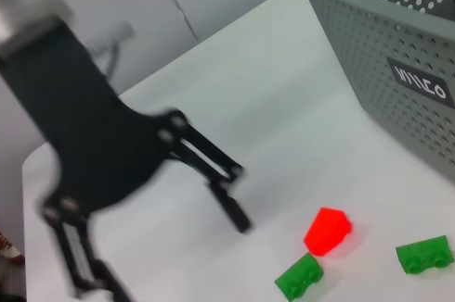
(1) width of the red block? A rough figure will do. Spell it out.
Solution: twenty-five millimetres
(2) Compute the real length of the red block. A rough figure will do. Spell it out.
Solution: thirty-seven millimetres
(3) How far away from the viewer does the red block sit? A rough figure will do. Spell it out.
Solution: four hundred millimetres
